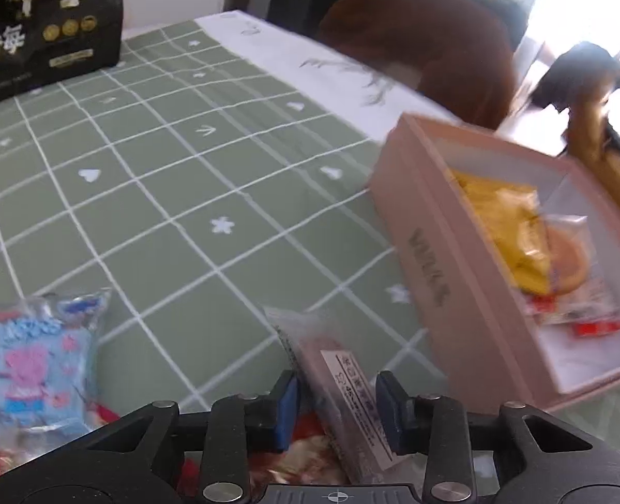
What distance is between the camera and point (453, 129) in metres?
0.252

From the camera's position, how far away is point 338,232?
0.808 feet

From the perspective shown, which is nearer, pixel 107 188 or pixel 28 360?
pixel 28 360

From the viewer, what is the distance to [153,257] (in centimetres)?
20.1

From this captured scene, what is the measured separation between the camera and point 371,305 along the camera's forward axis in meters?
0.214

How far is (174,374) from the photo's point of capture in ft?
0.530

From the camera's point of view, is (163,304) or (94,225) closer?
(163,304)

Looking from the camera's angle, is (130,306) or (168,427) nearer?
(168,427)

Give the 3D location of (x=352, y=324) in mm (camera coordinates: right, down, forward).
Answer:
(23, 38, 202)

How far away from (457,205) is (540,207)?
211 millimetres

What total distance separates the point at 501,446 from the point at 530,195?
0.229 metres

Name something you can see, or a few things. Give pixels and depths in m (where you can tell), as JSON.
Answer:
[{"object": "clear-wrapped bar", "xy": [343, 401]}, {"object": "blue packet", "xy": [31, 364], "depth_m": 0.124}]

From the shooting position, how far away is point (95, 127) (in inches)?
10.56

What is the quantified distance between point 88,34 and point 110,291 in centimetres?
29.9

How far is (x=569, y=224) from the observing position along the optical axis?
0.236 metres

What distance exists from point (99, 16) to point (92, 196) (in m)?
0.234

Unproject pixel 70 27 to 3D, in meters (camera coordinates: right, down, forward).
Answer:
(-0.241, -0.229, 0.283)

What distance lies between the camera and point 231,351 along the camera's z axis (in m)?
0.177
